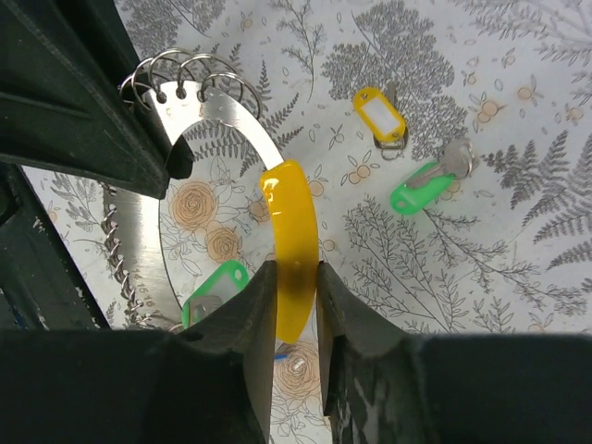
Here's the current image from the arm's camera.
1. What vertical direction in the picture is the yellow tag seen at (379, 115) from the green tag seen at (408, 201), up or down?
Up.
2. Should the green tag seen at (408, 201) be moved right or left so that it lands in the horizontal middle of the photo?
Left.
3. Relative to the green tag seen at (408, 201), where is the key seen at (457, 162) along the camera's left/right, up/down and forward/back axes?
Right by 3.4cm, up by 2.6cm, forward by 0.2cm.
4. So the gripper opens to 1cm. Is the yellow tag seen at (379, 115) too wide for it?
Yep.
